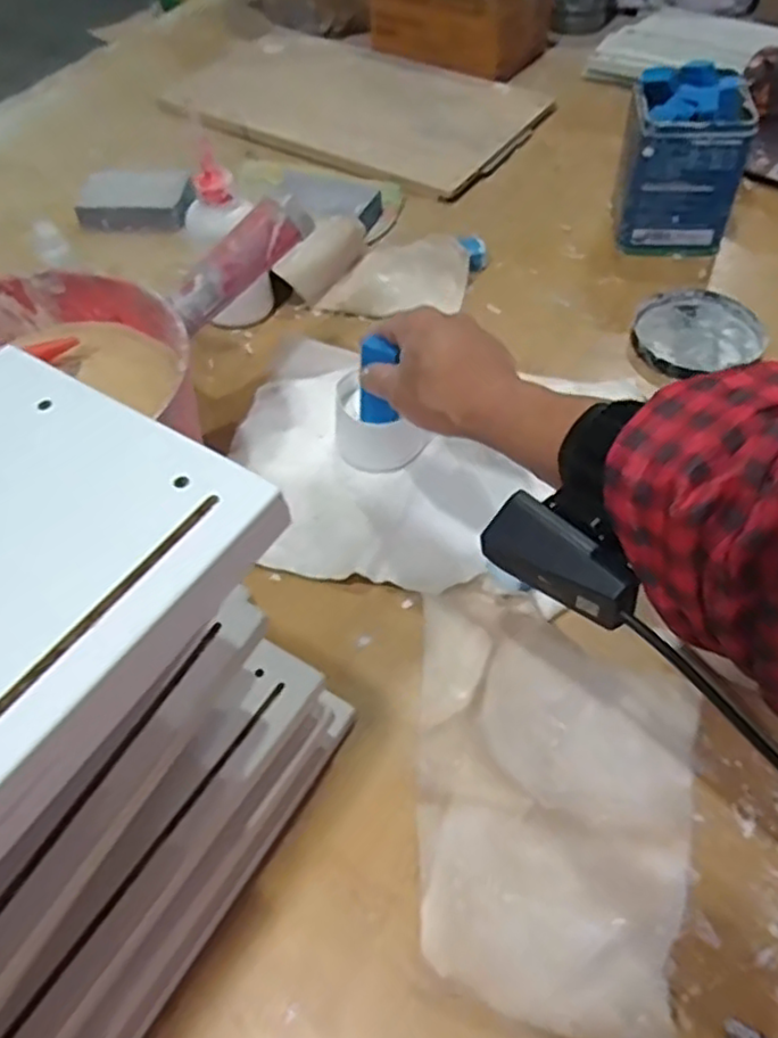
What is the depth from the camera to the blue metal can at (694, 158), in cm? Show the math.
Opposite edges: (703, 61), (667, 256)
Physical span across the view ≈ 16.9 cm
Apparent span = √((703 - 667)² + (256 - 61)²) = 198 px
Focal length ≈ 740 px
Distance = focal length · physical span / apparent span = 740 · 16.9 / 198 = 63.2 cm
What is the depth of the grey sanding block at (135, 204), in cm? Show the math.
Opposite edges: (77, 200), (193, 200)
Physical span across the view ≈ 11.3 cm
Apparent span = 193 - 77 = 116 px
Distance = focal length · physical span / apparent span = 740 · 11.3 / 116 = 72.1 cm
